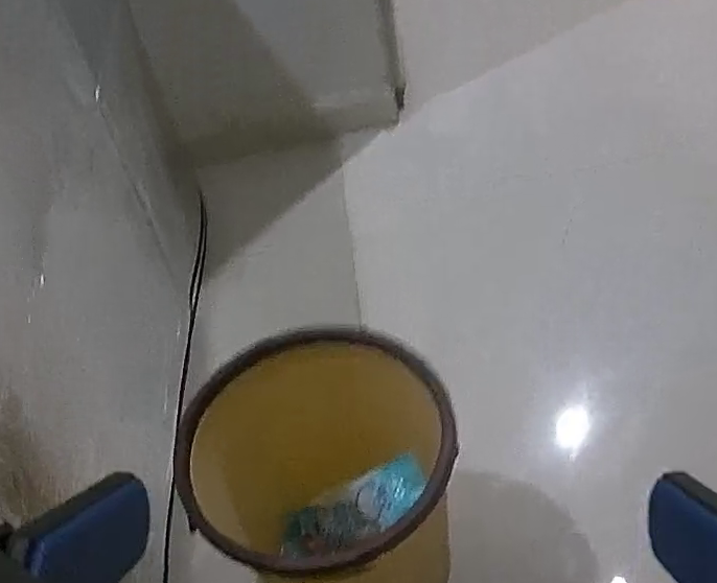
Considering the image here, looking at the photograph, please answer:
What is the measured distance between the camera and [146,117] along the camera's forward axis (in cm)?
110.0

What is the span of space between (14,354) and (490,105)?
3.432 ft

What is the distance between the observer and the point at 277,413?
0.787 meters

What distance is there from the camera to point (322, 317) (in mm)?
1131

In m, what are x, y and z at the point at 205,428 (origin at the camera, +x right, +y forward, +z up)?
(-0.145, 0.720, -0.129)

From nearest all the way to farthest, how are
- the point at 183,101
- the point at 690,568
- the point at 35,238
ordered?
the point at 690,568, the point at 35,238, the point at 183,101

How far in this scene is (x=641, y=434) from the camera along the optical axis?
904mm

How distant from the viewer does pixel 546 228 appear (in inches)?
46.27

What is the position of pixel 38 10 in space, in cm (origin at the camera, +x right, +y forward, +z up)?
(-35.6, 76.8, 30.6)

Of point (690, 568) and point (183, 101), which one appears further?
point (183, 101)

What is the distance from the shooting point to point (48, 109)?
772mm

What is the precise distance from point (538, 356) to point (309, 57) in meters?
0.668

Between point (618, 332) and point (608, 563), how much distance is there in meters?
0.337

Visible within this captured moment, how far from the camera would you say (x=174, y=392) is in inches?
39.02

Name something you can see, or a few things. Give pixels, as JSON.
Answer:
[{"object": "black cable", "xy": [187, 354]}]

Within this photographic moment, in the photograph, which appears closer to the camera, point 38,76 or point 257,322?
point 38,76

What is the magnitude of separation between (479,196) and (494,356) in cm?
33.0

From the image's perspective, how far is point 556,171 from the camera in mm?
1264
